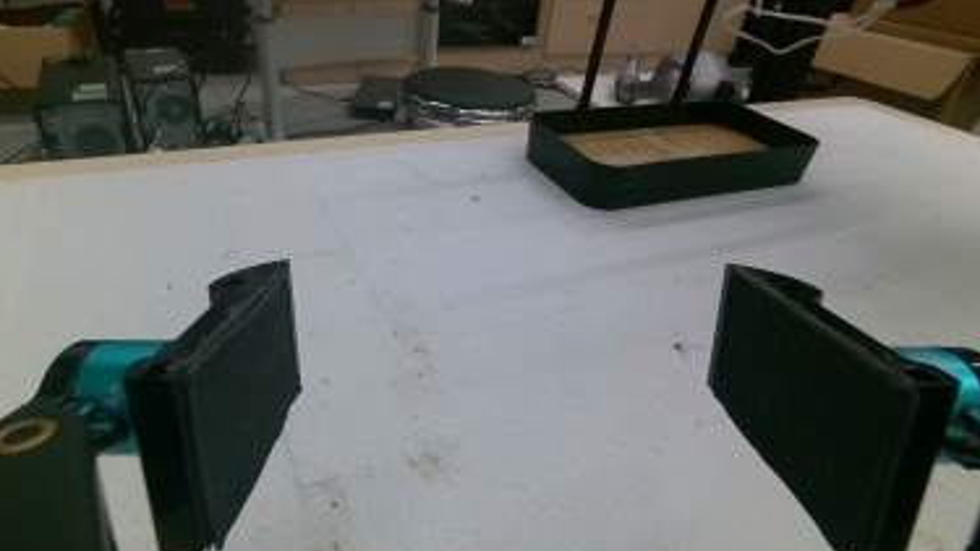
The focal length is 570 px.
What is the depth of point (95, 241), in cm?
29.2
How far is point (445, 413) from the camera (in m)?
0.215
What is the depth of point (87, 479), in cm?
5.2
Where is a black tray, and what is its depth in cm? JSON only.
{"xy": [610, 184], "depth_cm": 35.1}
